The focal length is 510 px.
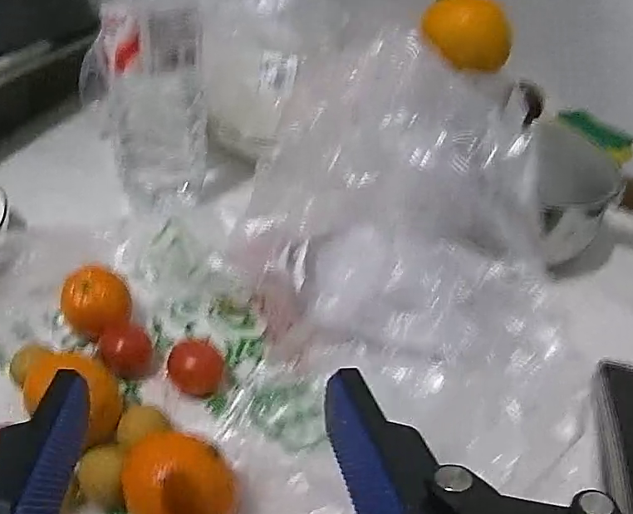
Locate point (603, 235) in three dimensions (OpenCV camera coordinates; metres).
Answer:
(0.241, -0.016, 0.377)

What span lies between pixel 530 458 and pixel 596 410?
0.376 ft

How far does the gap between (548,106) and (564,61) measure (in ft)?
0.198

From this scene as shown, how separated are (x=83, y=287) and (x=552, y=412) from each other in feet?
0.735

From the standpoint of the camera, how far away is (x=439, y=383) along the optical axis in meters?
0.212

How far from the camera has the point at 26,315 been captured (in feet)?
0.850

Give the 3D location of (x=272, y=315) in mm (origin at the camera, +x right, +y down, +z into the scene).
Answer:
(-23, 30, 263)

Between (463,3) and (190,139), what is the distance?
30.6 cm

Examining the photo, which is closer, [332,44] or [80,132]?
[332,44]

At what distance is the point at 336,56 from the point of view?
0.860ft

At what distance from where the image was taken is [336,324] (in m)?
0.238

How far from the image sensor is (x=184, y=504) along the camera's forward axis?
6.09 inches

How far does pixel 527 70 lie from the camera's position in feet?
1.792

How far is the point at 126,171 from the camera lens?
34.7cm

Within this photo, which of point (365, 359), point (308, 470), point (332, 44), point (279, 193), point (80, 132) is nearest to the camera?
point (308, 470)

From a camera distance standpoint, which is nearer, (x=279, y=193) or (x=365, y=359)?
(x=365, y=359)

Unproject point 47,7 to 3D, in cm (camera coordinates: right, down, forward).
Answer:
(-29.7, -29.2, 48.0)

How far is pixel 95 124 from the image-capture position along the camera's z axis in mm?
503

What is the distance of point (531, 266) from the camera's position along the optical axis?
8.67 inches

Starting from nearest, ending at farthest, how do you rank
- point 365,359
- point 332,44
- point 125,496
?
point 125,496, point 365,359, point 332,44

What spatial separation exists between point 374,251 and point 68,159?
1.087ft

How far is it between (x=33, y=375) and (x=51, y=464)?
0.416ft

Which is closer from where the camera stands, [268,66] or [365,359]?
[365,359]
